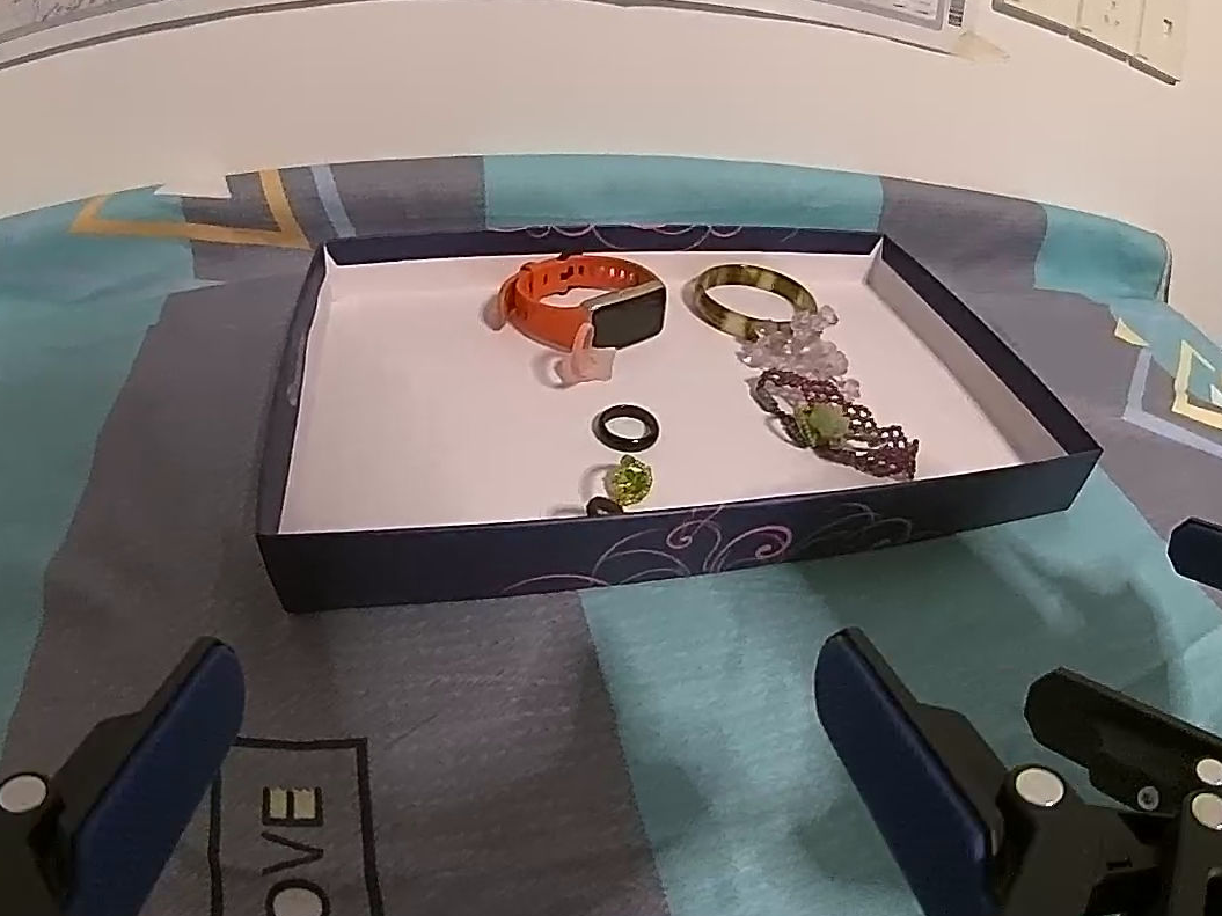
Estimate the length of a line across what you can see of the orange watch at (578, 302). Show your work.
Actual size ~ 7.1 cm
Edges: (498, 302), (665, 302)
Apparent size = 665 - 498 = 167 px
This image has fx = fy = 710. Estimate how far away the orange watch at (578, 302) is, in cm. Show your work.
Depth = focal length * actual size / apparent size = 710 * 7.1 / 167 = 30.2 cm
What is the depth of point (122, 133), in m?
0.334
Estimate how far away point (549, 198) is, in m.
0.378
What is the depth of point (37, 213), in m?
0.340
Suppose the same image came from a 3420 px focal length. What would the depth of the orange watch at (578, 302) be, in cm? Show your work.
Depth = focal length * actual size / apparent size = 3420 * 7.1 / 167 = 145.4 cm
